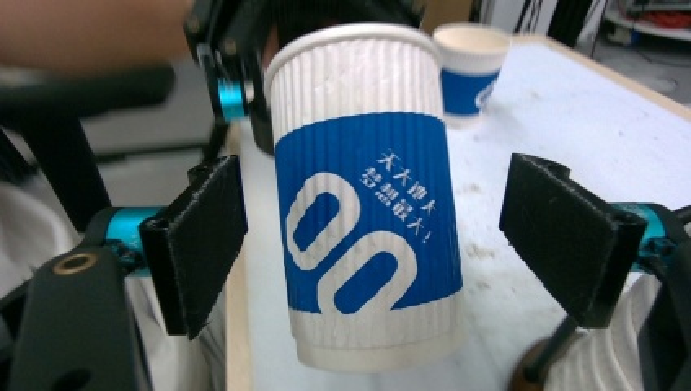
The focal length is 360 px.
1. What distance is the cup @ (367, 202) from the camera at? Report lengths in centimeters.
approximately 9.9 cm
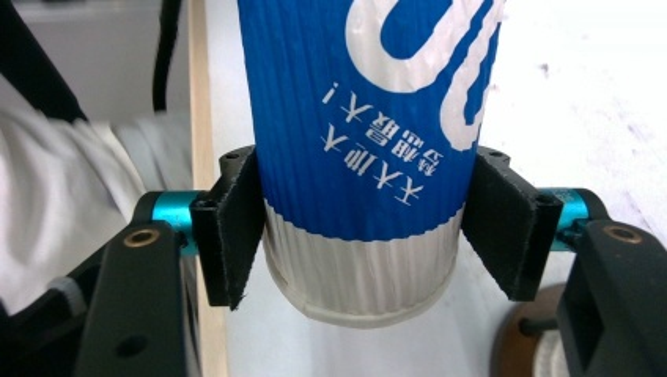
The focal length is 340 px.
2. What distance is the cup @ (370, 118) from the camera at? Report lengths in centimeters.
approximately 6.8 cm
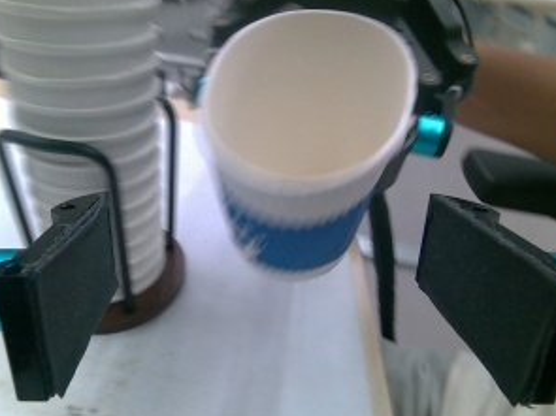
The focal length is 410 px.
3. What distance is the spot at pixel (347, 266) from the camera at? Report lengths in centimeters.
approximately 33.7 cm
